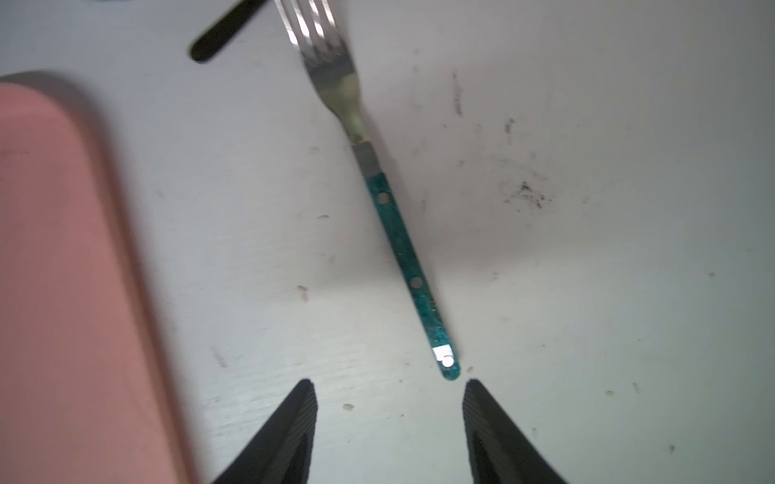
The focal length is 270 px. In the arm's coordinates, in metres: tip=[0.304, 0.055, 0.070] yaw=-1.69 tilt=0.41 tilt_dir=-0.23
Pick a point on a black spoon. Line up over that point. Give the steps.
Black spoon: at (219, 34)
Spot straight below the gripper: (385, 327)
Error right in the image ≈ -0.088 m
Error up in the image ≈ 0.147 m
Image right, in the arm's axes = (cos(yaw), sin(yaw)) = (cos(-1.69), sin(-1.69)) = (-0.119, -0.993)
Image up, in the arm's axes = (-sin(yaw), cos(yaw)) = (0.993, -0.119)
Move = error right * image right + error up * image up = -0.088 * (-0.119, -0.993) + 0.147 * (0.993, -0.119) = (0.156, 0.070) m
Goal = tip + move = (0.304, 0.055) + (0.156, 0.070) = (0.460, 0.125) m
Distance to move = sqrt(0.156^2 + 0.070^2) = 0.171 m
Lined up to begin with (within 0.02 m)? 0.171 >= 0.02, so no
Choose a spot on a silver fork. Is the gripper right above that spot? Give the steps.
Silver fork: at (313, 32)
Spot straight below the gripper: (385, 327)
Error right in the image ≈ -0.040 m
Error up in the image ≈ 0.150 m
Image right, in the arm's axes = (cos(yaw), sin(yaw)) = (cos(-1.69), sin(-1.69)) = (-0.119, -0.993)
Image up, in the arm's axes = (-sin(yaw), cos(yaw)) = (0.993, -0.119)
Move = error right * image right + error up * image up = -0.040 * (-0.119, -0.993) + 0.150 * (0.993, -0.119) = (0.154, 0.022) m
Goal = tip + move = (0.304, 0.055) + (0.154, 0.022) = (0.458, 0.077) m
Distance to move = sqrt(0.154^2 + 0.022^2) = 0.156 m
Lined up (within 0.02 m)? 0.156 >= 0.02, so no
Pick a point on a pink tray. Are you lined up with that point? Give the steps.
Pink tray: at (87, 426)
Spot straight below the gripper: (385, 327)
Error right in the image ≈ -0.163 m
Error up in the image ≈ -0.049 m
Image right, in the arm's axes = (cos(yaw), sin(yaw)) = (cos(-1.69), sin(-1.69)) = (-0.119, -0.993)
Image up, in the arm's axes = (-sin(yaw), cos(yaw)) = (0.993, -0.119)
Move = error right * image right + error up * image up = -0.163 * (-0.119, -0.993) + (-0.049) * (0.993, -0.119) = (-0.029, 0.168) m
Goal = tip + move = (0.304, 0.055) + (-0.029, 0.168) = (0.275, 0.223) m
Distance to move = sqrt((-0.029)^2 + 0.168^2) = 0.170 m
Lined up (within 0.02 m)? 0.170 >= 0.02, so no
